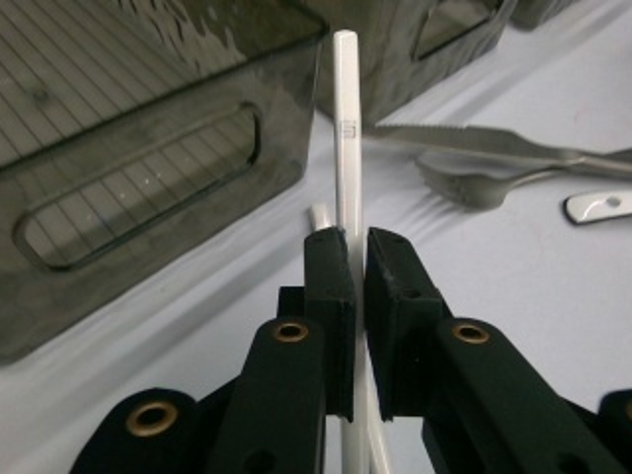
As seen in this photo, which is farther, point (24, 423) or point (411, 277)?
point (24, 423)

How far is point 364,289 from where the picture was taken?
9.9cm

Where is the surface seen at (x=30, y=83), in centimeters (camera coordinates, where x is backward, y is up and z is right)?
(-23.0, 8.3, -15.4)

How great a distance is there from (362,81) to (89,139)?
136mm

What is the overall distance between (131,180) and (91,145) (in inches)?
3.54

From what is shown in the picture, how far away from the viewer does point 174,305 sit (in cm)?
17.1

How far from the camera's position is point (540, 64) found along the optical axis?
28.8 centimetres

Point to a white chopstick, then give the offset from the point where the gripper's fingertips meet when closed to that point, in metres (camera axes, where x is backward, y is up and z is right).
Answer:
(346, 149), offset (0.003, 0.030, -0.002)

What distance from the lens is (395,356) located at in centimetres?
7.8

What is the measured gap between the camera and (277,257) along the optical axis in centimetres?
18.7

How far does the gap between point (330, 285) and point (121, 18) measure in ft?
0.878

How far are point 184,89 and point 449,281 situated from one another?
0.132 meters

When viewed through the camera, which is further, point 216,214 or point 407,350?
point 216,214

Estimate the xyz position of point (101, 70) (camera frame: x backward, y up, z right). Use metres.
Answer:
(-0.241, 0.094, -0.121)

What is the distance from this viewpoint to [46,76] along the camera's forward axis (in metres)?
0.235

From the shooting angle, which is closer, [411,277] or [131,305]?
[411,277]

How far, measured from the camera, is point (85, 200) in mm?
191

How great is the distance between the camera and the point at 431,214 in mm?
208
